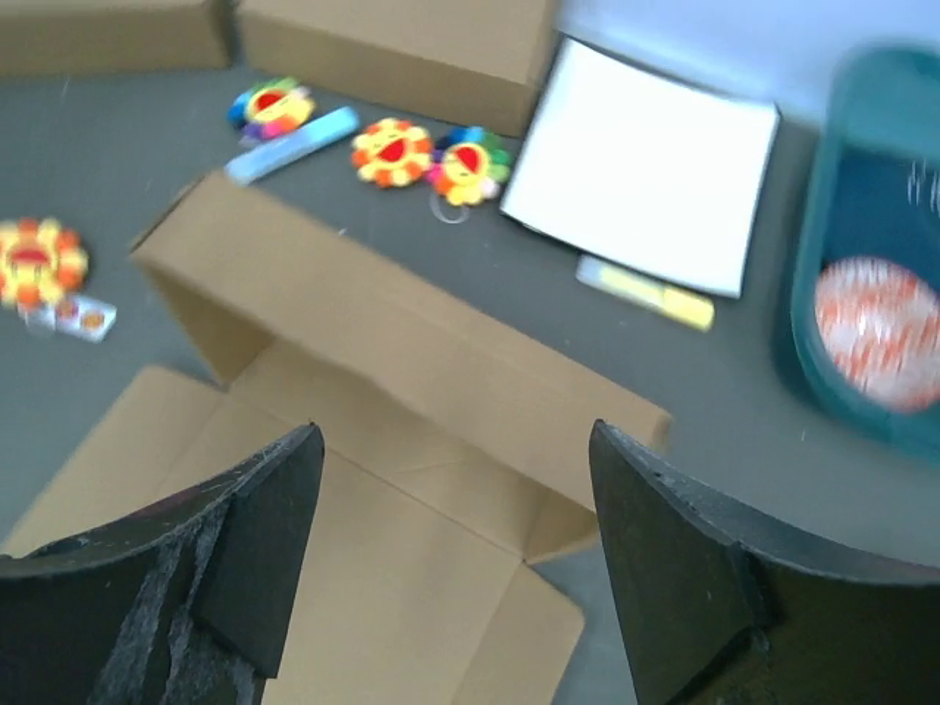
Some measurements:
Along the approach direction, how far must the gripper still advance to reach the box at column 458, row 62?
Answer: 0.413 m.
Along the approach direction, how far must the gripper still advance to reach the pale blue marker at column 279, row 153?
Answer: 0.364 m.
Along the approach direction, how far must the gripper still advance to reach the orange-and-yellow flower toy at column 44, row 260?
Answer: 0.253 m.
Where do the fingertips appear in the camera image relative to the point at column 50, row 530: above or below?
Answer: Above.
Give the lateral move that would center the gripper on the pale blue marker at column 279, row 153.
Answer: 0.156 m to the left.
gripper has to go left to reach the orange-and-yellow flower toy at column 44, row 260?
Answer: Yes.
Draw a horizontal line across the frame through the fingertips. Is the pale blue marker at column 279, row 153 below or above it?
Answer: Above.
